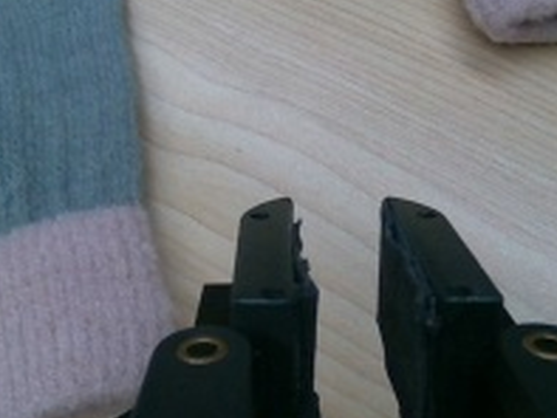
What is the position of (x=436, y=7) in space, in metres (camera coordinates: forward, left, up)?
(0.198, -0.051, 0.066)

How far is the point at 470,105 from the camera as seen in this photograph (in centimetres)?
18.4

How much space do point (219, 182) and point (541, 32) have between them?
106 millimetres

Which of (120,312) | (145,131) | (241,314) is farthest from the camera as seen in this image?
(145,131)

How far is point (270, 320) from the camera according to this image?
0.076m

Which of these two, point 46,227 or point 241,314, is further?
point 46,227

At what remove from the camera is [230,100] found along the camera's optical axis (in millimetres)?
191

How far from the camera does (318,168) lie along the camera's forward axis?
18.0cm

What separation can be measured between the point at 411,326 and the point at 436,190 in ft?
0.330

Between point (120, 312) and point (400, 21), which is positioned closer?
point (120, 312)

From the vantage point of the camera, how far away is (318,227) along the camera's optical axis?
173 mm

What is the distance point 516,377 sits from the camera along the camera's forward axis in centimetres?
6.5

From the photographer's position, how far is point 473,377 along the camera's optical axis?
73 millimetres

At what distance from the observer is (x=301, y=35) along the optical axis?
0.650ft

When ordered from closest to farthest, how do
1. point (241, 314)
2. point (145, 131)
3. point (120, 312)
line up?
point (241, 314) → point (120, 312) → point (145, 131)

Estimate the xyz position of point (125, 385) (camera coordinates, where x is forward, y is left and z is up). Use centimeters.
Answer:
(16.0, 4.0, -4.6)

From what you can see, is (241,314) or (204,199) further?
(204,199)

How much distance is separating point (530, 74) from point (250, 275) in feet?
0.462

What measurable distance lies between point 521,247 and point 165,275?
0.098 m

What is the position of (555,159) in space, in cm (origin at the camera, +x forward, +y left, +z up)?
(17.5, -7.9, 1.4)

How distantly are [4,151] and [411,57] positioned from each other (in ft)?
0.417

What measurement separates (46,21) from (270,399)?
16.8 cm

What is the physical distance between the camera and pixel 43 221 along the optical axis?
17.7 centimetres
